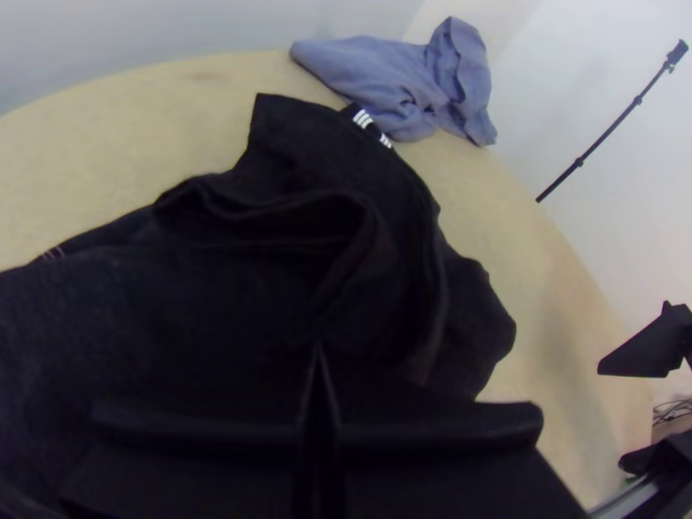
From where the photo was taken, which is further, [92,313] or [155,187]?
[155,187]

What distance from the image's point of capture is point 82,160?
14.7cm

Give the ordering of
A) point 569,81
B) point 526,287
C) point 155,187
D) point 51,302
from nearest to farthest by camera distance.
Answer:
point 51,302 → point 155,187 → point 526,287 → point 569,81

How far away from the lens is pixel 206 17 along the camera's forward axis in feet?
1.04

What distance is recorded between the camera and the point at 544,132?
1232 mm

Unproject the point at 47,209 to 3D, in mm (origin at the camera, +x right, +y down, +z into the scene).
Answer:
(-160, -29, 123)

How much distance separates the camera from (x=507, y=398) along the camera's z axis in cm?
19.5

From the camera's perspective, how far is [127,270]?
111 mm

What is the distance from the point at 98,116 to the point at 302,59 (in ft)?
0.70

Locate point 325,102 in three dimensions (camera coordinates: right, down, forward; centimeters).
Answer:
(-1.7, -14.9, 28.9)

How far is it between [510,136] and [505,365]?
4.876 ft

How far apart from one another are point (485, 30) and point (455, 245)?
1.11 m

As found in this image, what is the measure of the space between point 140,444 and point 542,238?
16.38 inches

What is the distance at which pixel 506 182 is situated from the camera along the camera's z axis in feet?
1.25

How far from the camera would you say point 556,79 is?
1078 millimetres

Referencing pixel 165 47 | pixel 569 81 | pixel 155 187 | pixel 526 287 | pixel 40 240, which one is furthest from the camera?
pixel 569 81

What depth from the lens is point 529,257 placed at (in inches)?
12.10

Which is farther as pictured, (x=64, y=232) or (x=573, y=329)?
(x=573, y=329)

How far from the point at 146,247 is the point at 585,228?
5.417ft

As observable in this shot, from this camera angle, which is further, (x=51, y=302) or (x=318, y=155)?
(x=318, y=155)

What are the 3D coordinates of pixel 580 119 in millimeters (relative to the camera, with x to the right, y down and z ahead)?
(1031, -603, 1079)

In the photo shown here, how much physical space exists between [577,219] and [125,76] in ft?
5.40

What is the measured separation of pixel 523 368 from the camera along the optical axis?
21.8cm
